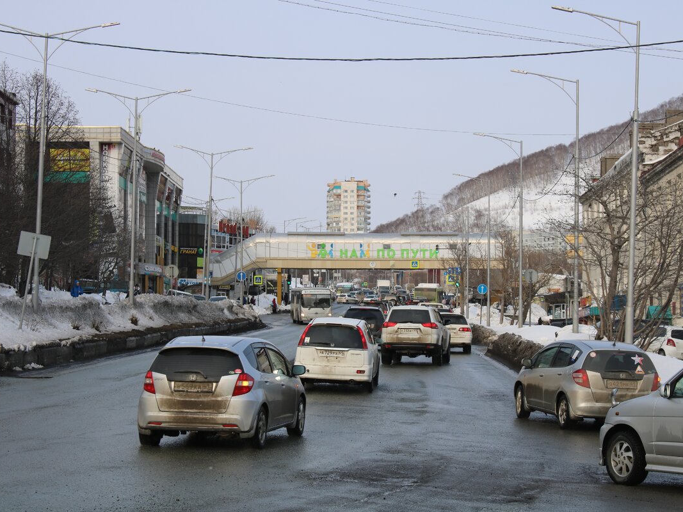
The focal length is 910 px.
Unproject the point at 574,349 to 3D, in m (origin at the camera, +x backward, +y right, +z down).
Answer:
(-15.47, 3.99, 1.59)

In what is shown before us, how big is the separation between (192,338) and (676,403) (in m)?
6.18

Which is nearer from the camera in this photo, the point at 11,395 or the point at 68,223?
the point at 11,395

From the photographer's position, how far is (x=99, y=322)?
118 ft

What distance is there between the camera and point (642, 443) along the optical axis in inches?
383

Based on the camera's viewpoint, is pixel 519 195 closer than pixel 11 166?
No

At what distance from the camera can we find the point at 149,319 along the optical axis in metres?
44.1

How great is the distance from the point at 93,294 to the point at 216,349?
163ft

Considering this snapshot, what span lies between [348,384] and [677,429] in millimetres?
13809

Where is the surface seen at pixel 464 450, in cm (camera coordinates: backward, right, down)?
(-1223, 166, 263)

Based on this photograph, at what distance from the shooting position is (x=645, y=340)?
2780cm

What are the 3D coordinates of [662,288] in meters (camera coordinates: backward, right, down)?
(-28.79, 10.23, 1.05)

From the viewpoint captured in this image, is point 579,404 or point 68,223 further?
point 68,223

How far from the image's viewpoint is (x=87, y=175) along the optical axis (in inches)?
2074

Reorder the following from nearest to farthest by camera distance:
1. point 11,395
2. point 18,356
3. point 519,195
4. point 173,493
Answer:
1. point 173,493
2. point 11,395
3. point 18,356
4. point 519,195

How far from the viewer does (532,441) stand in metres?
13.6

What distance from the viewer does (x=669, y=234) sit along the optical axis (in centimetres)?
2574

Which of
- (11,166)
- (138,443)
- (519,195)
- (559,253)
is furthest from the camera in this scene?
(519,195)

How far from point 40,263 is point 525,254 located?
150ft

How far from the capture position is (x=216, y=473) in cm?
988

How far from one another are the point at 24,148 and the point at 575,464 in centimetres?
3875

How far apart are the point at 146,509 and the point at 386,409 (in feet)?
32.0

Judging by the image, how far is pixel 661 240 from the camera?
2553 centimetres
